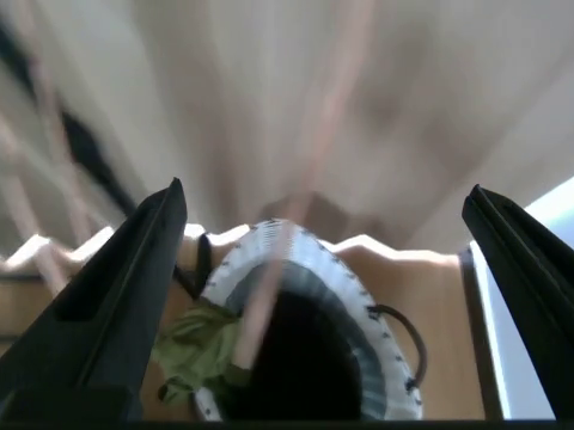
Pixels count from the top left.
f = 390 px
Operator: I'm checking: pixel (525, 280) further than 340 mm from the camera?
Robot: no
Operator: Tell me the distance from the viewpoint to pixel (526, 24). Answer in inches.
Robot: Estimated at 19 in.
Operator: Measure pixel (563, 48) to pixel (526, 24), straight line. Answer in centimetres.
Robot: My estimate is 8 cm.
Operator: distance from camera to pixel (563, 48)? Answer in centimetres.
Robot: Depth: 51 cm.
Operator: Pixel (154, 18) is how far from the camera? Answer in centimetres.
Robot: Roughly 47 cm from the viewpoint.
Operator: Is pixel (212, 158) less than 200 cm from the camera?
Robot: yes
